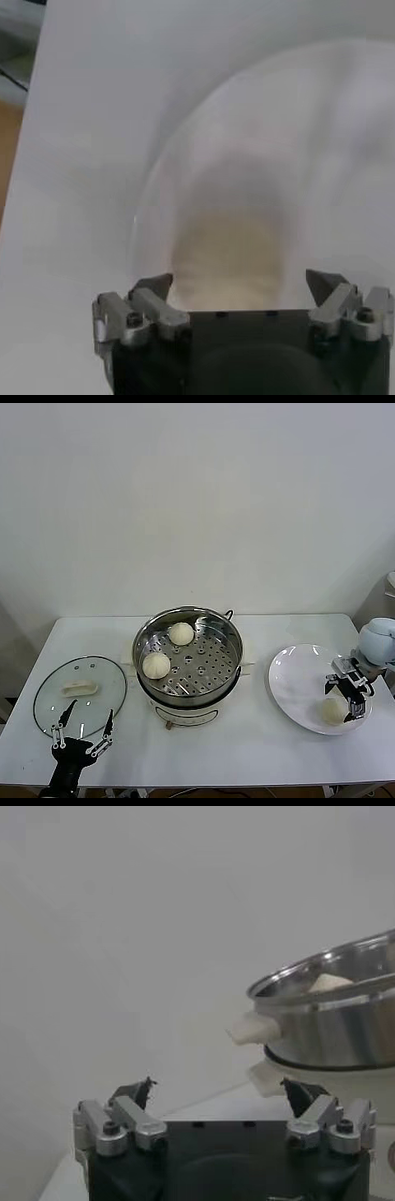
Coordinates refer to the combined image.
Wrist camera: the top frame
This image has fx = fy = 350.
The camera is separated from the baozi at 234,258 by 10.4 in.
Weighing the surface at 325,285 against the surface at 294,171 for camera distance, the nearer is the surface at 325,285.
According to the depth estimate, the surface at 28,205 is 11.3 in from the camera.
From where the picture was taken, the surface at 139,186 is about 10.9 in away.
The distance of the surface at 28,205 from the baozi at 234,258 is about 6.5 in.
